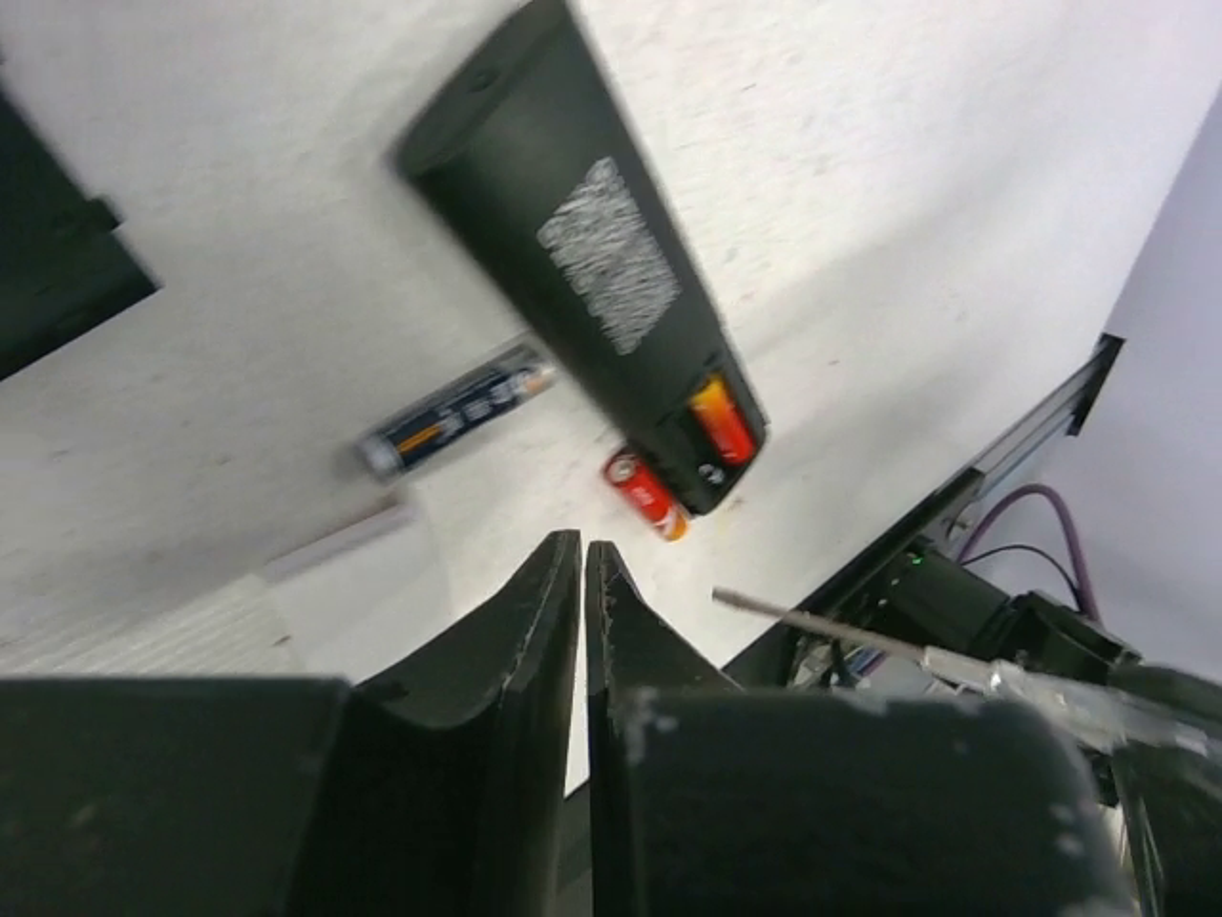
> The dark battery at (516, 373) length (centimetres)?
Somewhere around 4.4 centimeters.
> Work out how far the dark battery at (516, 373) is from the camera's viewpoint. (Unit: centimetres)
Approximately 15.7 centimeters.
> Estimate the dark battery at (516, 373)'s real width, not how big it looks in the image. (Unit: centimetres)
Just about 1.0 centimeters.
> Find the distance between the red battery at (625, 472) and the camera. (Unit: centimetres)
Estimated at 20.2 centimeters.
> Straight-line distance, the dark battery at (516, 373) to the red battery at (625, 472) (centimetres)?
Roughly 5.5 centimeters.
